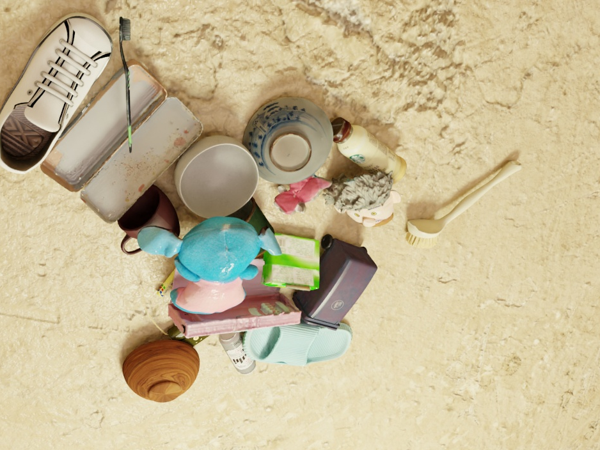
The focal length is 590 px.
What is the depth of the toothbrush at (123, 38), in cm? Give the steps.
Edge pixels: (126, 18), (128, 151)
Real size across the view ~ 18.6 cm
Size in the image = sqrt((128 - 126)**2 + (151 - 18)**2) = 133 px
Depth = focal length * real size / size in the image = 590 * 18.6 / 133 = 82.5 cm
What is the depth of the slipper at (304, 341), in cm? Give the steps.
Edge pixels: (243, 345), (350, 343)
Real size across the view ~ 21.4 cm
Size in the image = sqrt((350 - 243)**2 + (345 - 343)**2) = 107 px
Depth = focal length * real size / size in the image = 590 * 21.4 / 107 = 118.0 cm
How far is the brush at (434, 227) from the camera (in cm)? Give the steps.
Edge pixels: (406, 236), (521, 167)
Real size across the view ~ 26.2 cm
Size in the image = sqrt((521 - 406)**2 + (236 - 167)**2) = 134 px
Depth = focal length * real size / size in the image = 590 * 26.2 / 134 = 115.4 cm
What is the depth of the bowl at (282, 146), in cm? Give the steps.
Edge pixels: (242, 140), (333, 140)
Real size across the view ~ 14.6 cm
Size in the image = 333 - 242 = 91 px
Depth = focal length * real size / size in the image = 590 * 14.6 / 91 = 94.7 cm
